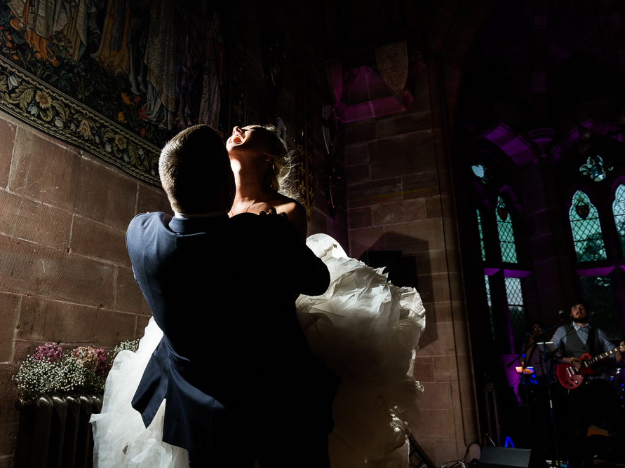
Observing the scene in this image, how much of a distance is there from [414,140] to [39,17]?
17.7ft

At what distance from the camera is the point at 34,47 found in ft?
8.16

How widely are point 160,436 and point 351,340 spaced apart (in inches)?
24.4

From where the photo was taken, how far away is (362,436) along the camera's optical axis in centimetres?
145

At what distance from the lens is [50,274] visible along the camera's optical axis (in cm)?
250

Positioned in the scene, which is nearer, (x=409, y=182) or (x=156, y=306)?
(x=156, y=306)

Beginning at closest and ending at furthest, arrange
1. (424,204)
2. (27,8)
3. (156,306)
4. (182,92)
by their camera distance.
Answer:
1. (156,306)
2. (27,8)
3. (182,92)
4. (424,204)

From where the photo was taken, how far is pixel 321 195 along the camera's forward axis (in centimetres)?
634

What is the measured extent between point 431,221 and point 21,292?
5.29 metres

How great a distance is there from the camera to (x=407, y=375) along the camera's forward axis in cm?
160

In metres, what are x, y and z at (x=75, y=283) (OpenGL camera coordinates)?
(-1.29, -0.27, -2.63)

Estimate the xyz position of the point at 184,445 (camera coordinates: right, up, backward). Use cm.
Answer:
(-30, -50, -114)

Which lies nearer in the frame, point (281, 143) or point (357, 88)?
point (281, 143)

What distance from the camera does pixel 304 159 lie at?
5.82 metres

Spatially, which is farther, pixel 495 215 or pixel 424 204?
pixel 495 215

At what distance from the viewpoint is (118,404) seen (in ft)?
5.00

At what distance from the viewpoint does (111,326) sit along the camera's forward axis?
9.33 ft

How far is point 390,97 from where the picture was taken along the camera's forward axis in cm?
709

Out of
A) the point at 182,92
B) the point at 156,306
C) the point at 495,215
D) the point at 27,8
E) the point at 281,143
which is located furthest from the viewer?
the point at 495,215

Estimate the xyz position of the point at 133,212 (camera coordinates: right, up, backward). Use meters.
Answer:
(-1.17, 0.14, -3.14)

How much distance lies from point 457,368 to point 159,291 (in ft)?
18.3

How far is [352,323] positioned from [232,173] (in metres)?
0.62

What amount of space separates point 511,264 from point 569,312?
1831 millimetres
